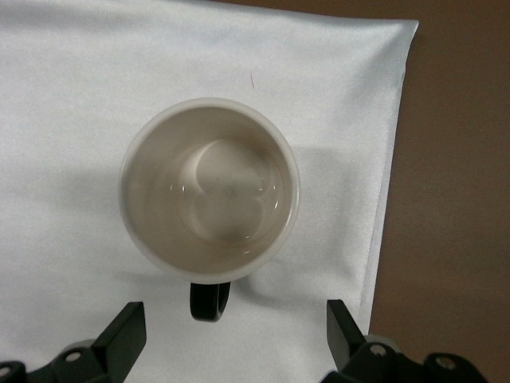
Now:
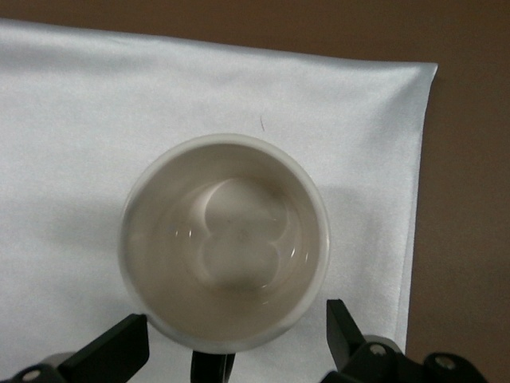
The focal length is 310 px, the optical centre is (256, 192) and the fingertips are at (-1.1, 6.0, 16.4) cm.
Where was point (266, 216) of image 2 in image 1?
[252, 174]
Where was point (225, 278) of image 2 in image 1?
[215, 230]
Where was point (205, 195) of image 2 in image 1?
[196, 154]
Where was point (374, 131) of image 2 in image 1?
[356, 87]
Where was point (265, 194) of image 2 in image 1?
[251, 154]
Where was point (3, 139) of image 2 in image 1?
[9, 96]
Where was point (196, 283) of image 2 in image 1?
[190, 234]
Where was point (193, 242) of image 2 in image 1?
[186, 198]
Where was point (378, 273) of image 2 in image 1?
[353, 216]
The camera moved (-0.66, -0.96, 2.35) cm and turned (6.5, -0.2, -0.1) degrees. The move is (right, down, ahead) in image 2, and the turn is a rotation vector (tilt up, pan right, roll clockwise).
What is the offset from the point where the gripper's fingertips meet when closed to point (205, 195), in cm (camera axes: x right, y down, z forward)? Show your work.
Match in image 1: (196, 154)
Lens distortion: small
Corrected for the turn = (196, 154) rotated by (-6.5, 0.2, 0.1) degrees = (198, 189)
Parallax in x = 198 − 205 = -7 px, too small to triangulate
Estimated depth ≈ 21.2 cm
Right of the camera = (x − centre x) × depth / focal length = (205 − 256) × 21.2 / 310 = -3.5 cm
Down from the camera = (y − centre y) × depth / focal length = (195 − 192) × 21.2 / 310 = 0.2 cm
From the fingertips = (right, down, depth) − fingertips = (-3.5, 0.2, 21.2) − (-1.1, 6.0, 16.4) = (-2.4, -5.8, 4.8) cm
Is that point where the fingertips would close? no
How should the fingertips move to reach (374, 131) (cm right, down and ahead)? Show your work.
Match in image 1: (356, 87)
Lens distortion: small
Corrected for the turn = (356, 87) rotated by (-6.5, 0.2, 0.1) degrees = (354, 125)
Parallax in x = 354 − 374 = -20 px
Pixels from centre = 354 − 256 = 98 px
Depth = (focal length × move right − pixels from centre × move ahead) / parallax = (310 × (-0.66) − 98 × 2.35) / (-20) = (-204.6 − 230.3) / (-20) = -434.9 / (-20) = 21.7 cm
Right of the camera = (x − centre x) × depth / focal length = (374 − 256) × 21.7 / 310 = 8.3 cm
Down from the camera = (y − centre y) × depth / focal length = (131 − 192) × 21.7 / 310 = -4.3 cm
From the fingertips = (right, down, depth) − fingertips = (8.3, -4.3, 21.7) − (-1.1, 6.0, 16.4) = (9.4, -10.3, 5.3) cm
Is that point where the fingertips would close? no
